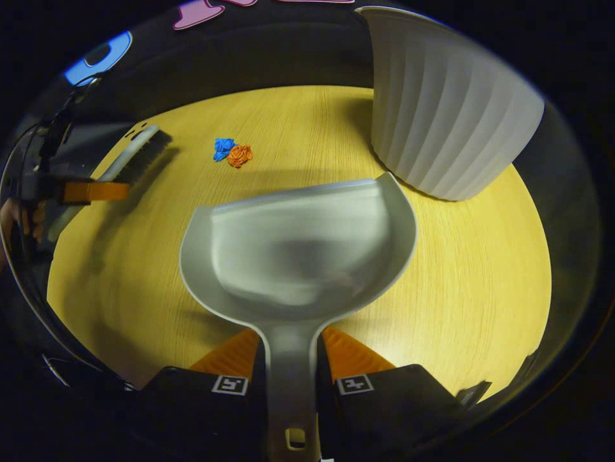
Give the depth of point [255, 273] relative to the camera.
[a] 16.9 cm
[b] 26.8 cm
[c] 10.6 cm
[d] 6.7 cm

[a]

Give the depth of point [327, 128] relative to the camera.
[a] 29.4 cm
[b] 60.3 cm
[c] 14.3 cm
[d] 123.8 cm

[a]

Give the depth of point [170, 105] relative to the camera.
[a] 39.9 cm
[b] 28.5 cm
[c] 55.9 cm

[a]

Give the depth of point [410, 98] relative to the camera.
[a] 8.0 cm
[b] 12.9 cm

[b]

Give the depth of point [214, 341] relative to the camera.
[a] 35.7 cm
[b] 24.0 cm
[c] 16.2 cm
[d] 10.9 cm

[c]

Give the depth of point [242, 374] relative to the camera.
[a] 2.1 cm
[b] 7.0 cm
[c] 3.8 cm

[b]

